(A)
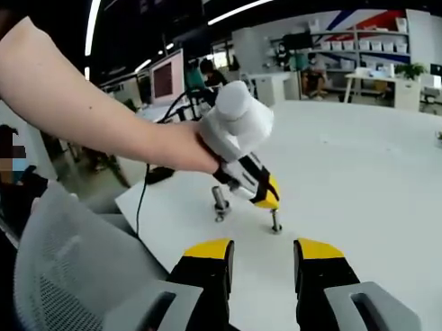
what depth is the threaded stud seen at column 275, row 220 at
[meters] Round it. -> 0.32
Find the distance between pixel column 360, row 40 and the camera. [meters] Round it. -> 2.96
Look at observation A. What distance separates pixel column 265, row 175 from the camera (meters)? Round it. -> 0.30
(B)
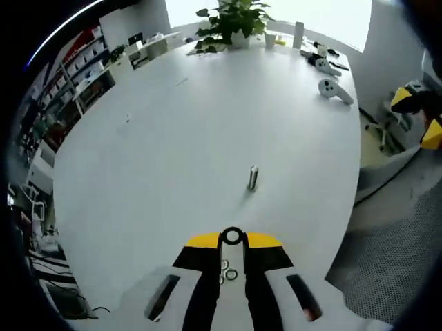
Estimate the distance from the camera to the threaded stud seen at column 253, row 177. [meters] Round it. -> 0.19
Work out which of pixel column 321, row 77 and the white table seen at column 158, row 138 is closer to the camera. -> white table seen at column 158, row 138
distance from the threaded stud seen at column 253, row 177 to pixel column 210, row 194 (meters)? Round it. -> 0.08
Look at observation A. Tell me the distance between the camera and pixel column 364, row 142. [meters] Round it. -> 0.50
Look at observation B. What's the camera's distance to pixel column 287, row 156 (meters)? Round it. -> 0.25
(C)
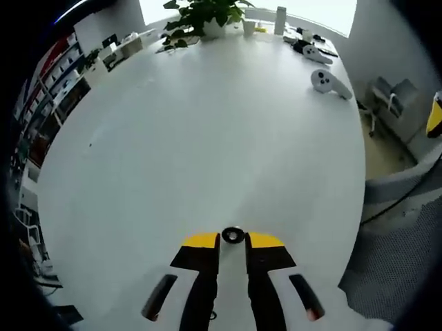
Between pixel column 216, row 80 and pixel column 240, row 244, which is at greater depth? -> pixel column 216, row 80
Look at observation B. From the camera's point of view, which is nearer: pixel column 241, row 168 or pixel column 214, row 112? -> pixel column 241, row 168
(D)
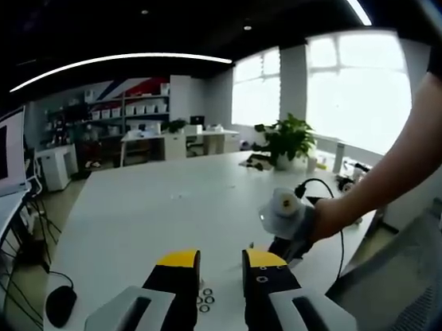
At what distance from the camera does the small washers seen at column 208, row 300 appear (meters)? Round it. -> 0.24
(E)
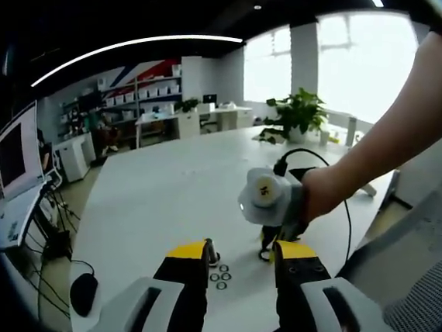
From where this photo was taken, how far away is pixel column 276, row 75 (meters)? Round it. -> 3.02
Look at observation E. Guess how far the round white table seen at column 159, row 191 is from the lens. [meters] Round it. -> 0.56
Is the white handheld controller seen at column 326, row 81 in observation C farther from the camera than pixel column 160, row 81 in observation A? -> No.
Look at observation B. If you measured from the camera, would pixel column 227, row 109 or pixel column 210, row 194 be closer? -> pixel column 210, row 194
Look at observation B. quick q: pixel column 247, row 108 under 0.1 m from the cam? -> No.
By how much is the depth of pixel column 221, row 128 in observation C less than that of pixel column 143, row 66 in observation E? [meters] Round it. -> 4.01
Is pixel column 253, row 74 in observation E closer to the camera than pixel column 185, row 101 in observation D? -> Yes.
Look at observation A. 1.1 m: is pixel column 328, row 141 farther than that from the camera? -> No.
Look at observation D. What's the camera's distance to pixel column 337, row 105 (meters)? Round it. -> 2.00
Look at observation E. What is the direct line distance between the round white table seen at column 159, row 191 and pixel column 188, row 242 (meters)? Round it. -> 0.27
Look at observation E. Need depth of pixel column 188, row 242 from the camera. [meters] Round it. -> 0.34
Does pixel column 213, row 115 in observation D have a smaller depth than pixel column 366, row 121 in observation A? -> No.
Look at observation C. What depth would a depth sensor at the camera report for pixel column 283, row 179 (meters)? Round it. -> 0.20
